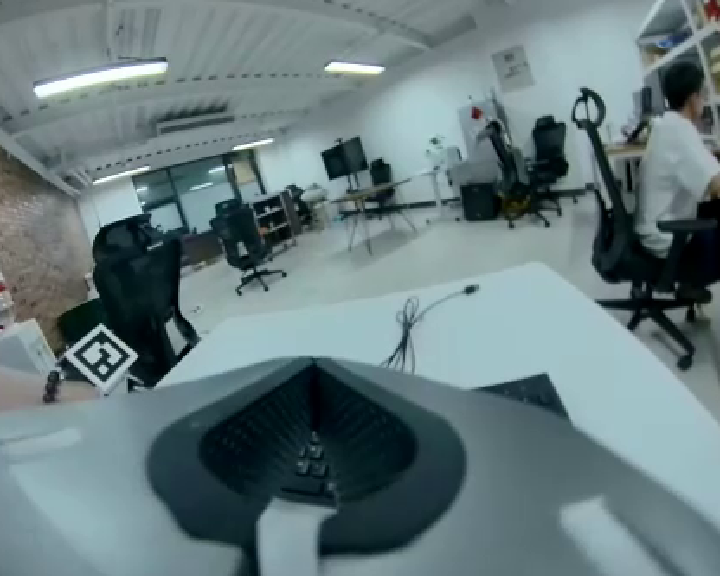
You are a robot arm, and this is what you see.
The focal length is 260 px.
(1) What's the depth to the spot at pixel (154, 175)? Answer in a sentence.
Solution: The spot at pixel (154, 175) sits about 3.49 m away.
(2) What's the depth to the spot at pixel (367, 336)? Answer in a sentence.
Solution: The spot at pixel (367, 336) sits about 0.49 m away.
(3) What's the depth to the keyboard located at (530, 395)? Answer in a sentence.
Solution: The keyboard located at (530, 395) sits about 0.27 m away.
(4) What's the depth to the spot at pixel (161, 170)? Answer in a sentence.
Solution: The spot at pixel (161, 170) sits about 3.53 m away.
